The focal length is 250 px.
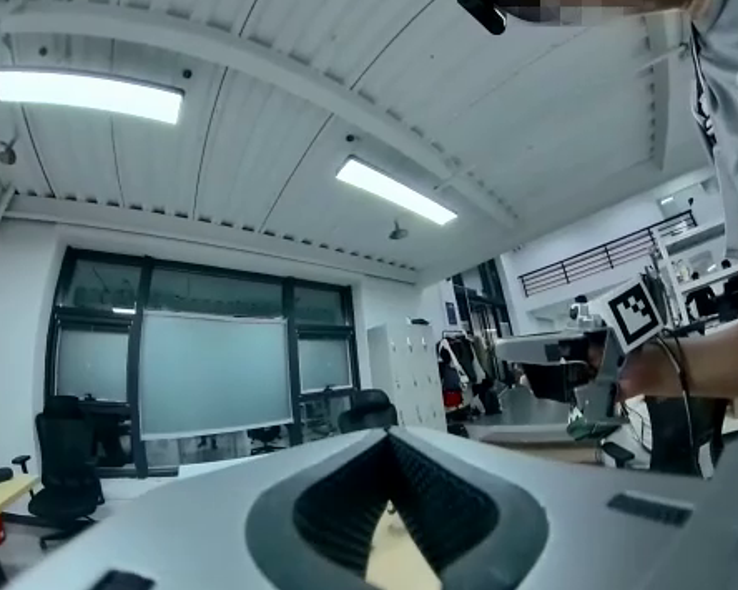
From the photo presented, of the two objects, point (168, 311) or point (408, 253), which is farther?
point (408, 253)

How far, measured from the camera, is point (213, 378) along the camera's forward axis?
243.1cm

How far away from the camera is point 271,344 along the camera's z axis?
296.2cm

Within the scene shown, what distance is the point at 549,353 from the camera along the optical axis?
0.760 ft

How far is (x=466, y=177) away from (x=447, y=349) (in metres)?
2.745

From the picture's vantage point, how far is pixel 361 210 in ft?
8.674

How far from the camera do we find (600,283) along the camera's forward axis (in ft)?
18.316

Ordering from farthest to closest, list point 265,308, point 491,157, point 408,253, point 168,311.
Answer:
point 408,253, point 265,308, point 168,311, point 491,157

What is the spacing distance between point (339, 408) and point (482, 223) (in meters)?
3.178

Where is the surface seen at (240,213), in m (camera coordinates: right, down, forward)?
(-1.343, -0.849, 2.406)

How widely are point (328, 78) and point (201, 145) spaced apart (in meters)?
1.068

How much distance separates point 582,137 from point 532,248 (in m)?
6.414

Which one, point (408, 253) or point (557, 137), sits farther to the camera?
point (408, 253)

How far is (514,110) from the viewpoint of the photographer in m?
1.505

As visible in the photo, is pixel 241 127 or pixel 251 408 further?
pixel 251 408

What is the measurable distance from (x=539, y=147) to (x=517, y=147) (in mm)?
232

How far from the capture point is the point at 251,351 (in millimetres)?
2789

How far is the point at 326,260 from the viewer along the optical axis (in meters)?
3.315

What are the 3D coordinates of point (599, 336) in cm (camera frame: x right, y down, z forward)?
(24.6, 4.3, 20.3)

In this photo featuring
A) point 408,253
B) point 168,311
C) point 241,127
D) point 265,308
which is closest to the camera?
point 241,127

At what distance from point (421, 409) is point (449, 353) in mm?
1234

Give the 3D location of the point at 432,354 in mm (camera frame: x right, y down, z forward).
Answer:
(919, 867, 3457)

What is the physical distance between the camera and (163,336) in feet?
7.353
